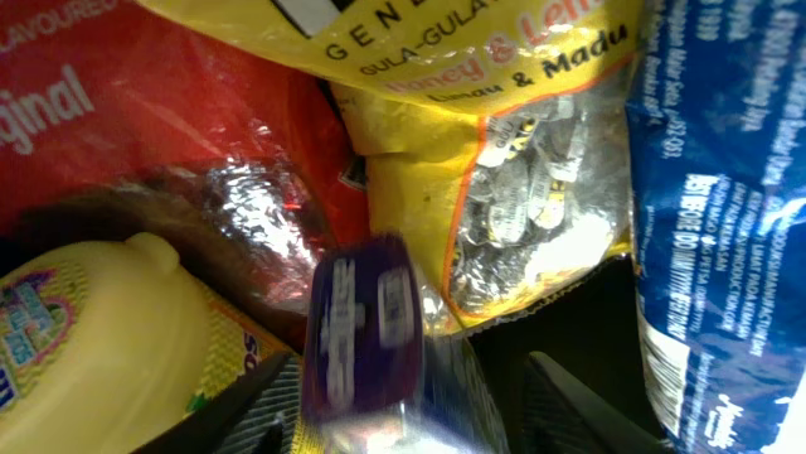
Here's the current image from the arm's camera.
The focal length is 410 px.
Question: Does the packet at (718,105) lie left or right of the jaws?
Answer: Right.

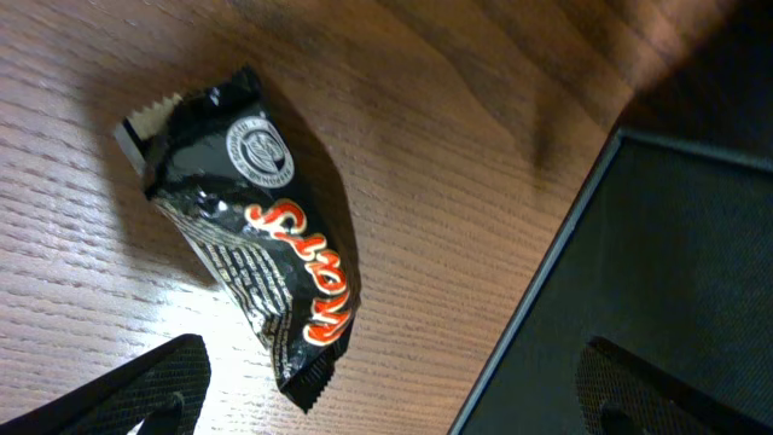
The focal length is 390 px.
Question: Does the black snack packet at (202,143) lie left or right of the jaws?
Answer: Left.

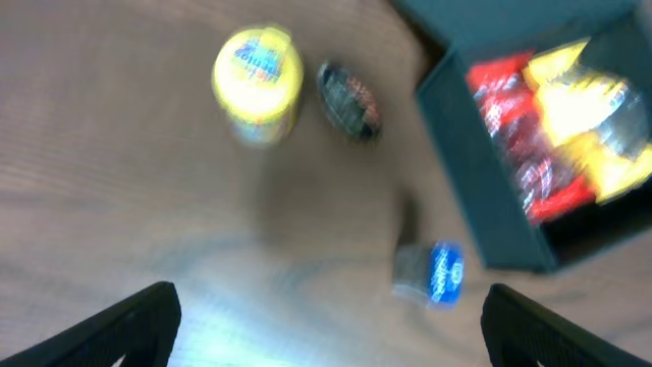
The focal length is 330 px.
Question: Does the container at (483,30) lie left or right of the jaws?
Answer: Right.

